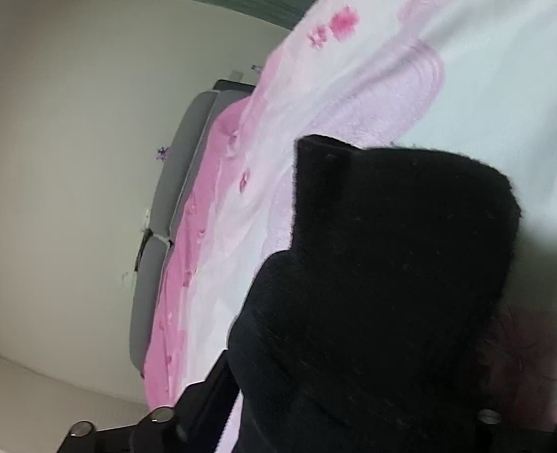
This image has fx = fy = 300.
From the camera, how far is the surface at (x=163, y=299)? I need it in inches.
51.7in
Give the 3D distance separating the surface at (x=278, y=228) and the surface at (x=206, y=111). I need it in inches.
63.0in
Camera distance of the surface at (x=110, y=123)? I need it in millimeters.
1667mm
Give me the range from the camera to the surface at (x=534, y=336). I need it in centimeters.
6.0cm
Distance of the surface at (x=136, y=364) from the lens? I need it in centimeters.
170.2cm
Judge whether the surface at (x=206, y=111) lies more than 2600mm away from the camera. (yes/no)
no
